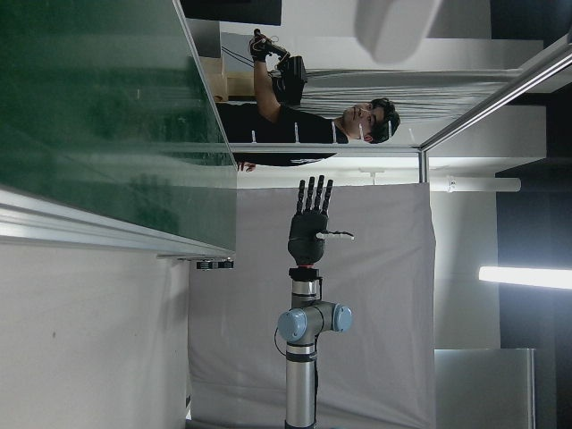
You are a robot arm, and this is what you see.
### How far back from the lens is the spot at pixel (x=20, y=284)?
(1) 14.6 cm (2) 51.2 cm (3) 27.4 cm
2

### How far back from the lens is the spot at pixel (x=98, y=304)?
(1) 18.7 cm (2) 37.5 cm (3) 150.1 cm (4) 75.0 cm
4

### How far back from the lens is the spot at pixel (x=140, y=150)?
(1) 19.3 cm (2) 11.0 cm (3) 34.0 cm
3

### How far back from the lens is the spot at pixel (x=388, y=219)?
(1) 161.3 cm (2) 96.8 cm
1

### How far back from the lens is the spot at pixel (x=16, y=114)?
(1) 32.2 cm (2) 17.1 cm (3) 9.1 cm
2

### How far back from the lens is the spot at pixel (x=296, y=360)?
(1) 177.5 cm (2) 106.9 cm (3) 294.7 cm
2

